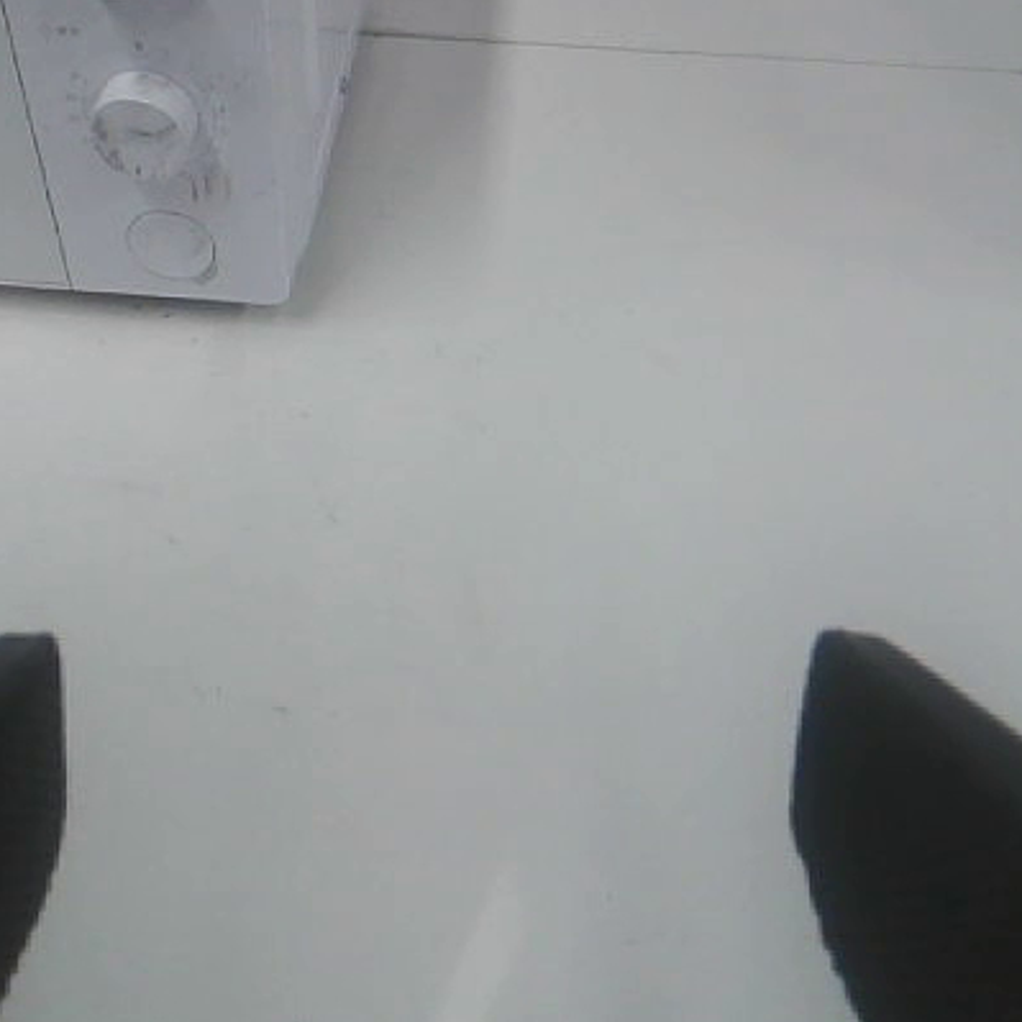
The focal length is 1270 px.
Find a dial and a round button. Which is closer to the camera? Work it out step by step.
Dial: at (147, 121), depth ≈ 45.6 cm
Round button: at (170, 247), depth ≈ 52.0 cm
Compare the depths: 45.6 < 52.0
Closer: dial
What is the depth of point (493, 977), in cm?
37.1
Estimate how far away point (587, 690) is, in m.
0.435
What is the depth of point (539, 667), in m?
0.441
